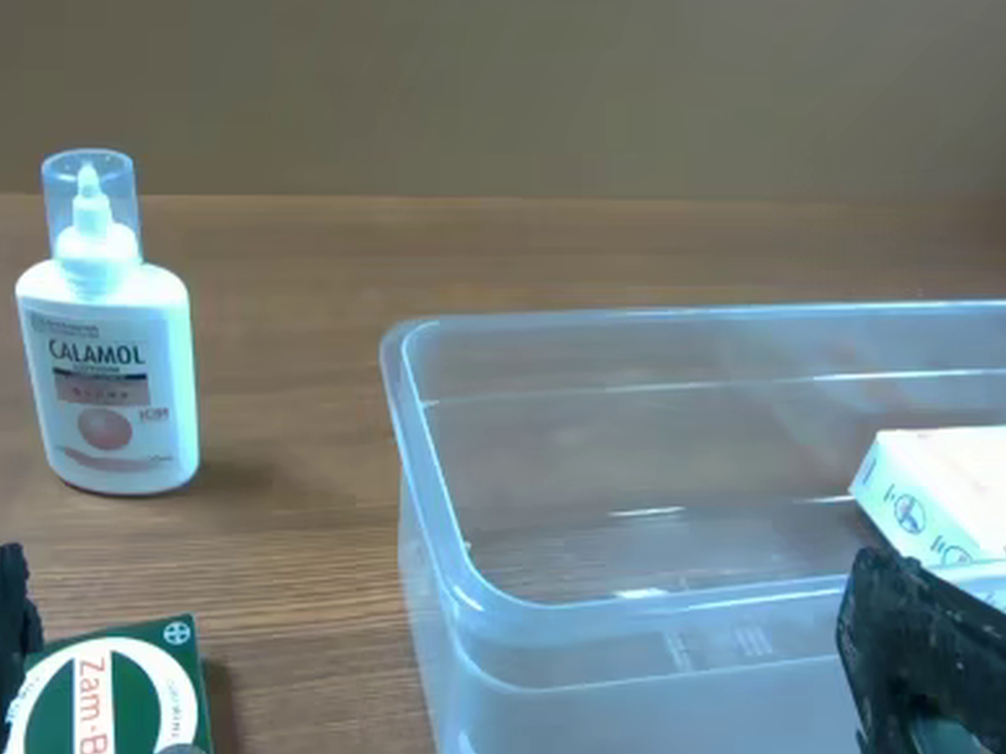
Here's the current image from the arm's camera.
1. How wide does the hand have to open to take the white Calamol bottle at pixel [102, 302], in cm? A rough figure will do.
6 centimeters
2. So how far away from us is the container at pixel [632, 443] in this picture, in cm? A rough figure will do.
34 centimeters
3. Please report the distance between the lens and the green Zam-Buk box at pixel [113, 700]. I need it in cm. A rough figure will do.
24 centimeters
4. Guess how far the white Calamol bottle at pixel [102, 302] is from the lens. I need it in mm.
294 millimeters
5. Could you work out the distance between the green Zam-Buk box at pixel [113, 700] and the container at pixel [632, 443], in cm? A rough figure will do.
21 centimeters
